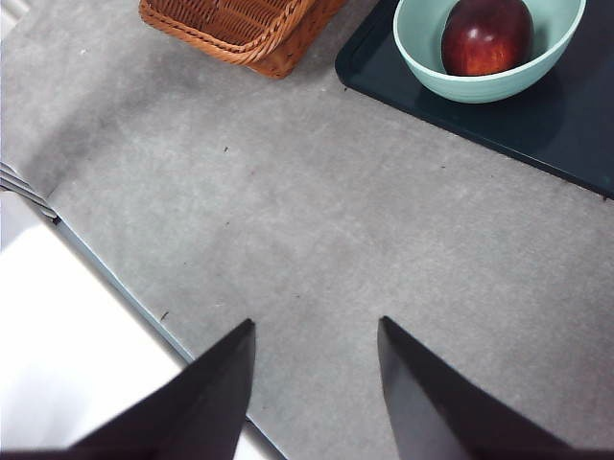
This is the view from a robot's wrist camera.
**If the camera had to face away from the plum, which way would it rotate, right or left? Answer in JSON.**
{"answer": "left"}

**Which thirds line could the bowl seen at [480, 85] reach without crossing the centre of the frame: right or left? Answer in JSON.**
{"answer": "right"}

**Should a centred tool travel towards or away from the left side of the frame to grab the plum? Answer in JSON.**
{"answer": "away from"}

